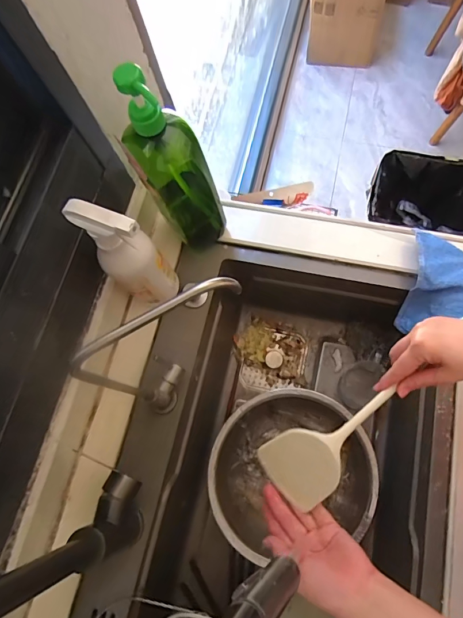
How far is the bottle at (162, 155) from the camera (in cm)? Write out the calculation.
Edge pixels: (114, 69), (218, 239)
True size ≈ 25.7 cm
Apparent size = √((218 - 114)² + (239 - 69)²) = 199 px
Focal length ≈ 380 px
Distance = focal length · true size / apparent size = 380 · 25.7 / 199 = 49.1 cm
